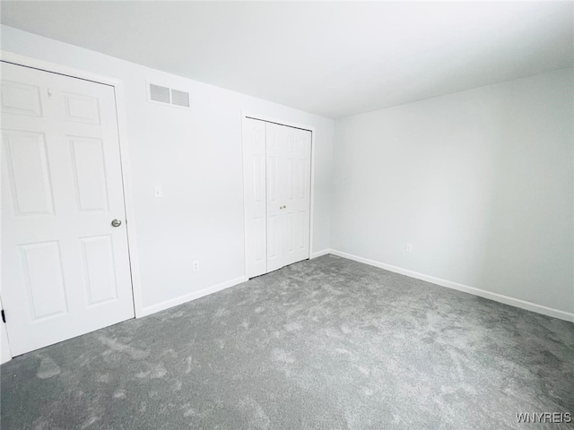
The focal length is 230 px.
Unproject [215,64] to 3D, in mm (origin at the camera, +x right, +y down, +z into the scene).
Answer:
(-646, -1370, 2105)

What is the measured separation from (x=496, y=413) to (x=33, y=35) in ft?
13.0

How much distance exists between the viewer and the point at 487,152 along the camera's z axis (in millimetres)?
2629

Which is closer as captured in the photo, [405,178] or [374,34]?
[374,34]

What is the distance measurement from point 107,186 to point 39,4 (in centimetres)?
123

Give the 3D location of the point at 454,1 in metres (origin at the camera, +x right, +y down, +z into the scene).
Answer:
(0.97, -1.25, 1.35)

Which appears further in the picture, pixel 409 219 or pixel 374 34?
pixel 409 219

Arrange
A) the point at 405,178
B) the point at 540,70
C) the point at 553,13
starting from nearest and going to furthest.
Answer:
1. the point at 553,13
2. the point at 540,70
3. the point at 405,178

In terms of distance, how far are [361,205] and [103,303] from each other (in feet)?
11.6

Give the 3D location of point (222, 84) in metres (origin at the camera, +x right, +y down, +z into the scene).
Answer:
(-0.71, -1.44, 2.57)

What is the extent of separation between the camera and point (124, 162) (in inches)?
83.6

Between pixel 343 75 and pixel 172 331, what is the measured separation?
294 centimetres

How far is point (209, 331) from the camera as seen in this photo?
2.12 m

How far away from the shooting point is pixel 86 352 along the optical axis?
1.86m

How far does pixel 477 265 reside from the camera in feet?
9.11

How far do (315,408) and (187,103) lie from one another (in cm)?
282

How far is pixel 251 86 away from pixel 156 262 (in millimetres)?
2175

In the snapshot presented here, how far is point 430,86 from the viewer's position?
8.46 feet

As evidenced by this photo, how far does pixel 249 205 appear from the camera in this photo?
3113 mm

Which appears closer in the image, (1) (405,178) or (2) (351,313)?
(2) (351,313)

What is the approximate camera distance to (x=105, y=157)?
6.69 feet

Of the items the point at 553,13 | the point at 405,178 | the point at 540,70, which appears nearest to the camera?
the point at 553,13

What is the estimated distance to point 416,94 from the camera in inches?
112
